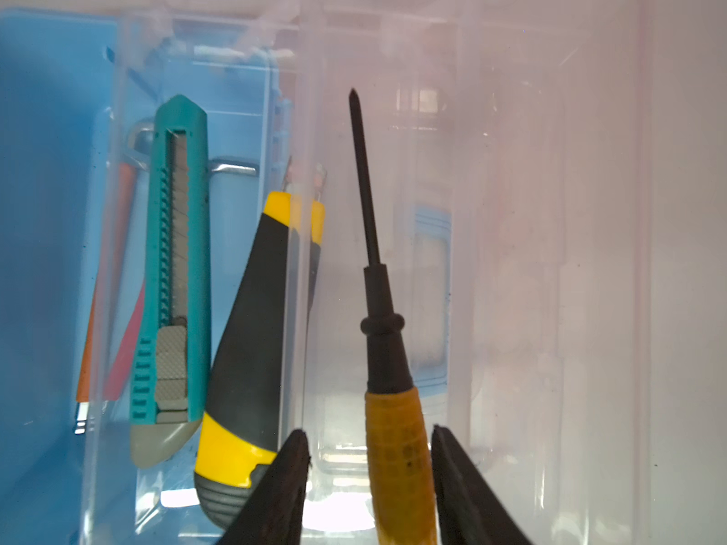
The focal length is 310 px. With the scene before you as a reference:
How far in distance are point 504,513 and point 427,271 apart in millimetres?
180

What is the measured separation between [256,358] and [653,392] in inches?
11.75

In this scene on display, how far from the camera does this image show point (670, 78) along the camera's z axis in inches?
9.79

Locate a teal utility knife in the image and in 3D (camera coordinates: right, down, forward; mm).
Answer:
(172, 264), at (-89, -4, 142)

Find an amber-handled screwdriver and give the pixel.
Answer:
(385, 359)

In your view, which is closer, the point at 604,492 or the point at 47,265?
the point at 47,265

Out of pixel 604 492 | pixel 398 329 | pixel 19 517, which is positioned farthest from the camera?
pixel 604 492

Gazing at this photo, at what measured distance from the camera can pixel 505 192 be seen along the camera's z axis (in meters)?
0.24

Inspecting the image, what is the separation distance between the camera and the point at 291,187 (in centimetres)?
14.7

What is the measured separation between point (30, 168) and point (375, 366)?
0.24 meters

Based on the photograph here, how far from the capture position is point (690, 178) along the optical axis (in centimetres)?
24.6

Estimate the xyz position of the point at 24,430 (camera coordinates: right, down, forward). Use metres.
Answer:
(-0.204, 0.089, 0.184)

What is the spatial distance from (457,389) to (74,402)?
0.27 meters

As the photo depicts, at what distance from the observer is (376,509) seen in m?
0.09

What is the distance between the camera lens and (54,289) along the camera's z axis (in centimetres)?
19.9

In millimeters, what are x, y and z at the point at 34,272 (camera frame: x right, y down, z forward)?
(-201, 0, 187)

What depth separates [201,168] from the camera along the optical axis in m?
0.15

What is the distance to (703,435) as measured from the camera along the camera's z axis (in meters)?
0.24

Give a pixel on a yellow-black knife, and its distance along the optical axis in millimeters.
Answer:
(253, 330), 138 millimeters

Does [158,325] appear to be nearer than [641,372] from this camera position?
Yes
